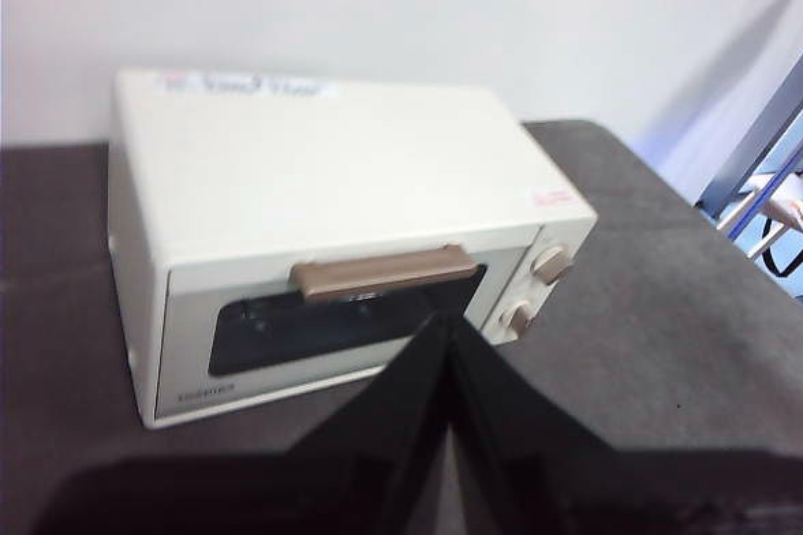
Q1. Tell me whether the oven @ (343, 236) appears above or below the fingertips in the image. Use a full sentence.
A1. The oven @ (343, 236) appears above the fingertips in the image.

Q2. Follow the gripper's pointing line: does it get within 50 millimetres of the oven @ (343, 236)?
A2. no

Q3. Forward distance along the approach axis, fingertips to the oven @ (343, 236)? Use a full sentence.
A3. Looking down the gripper's axis, the fingertips are behind the oven @ (343, 236) by 28.0 centimetres.

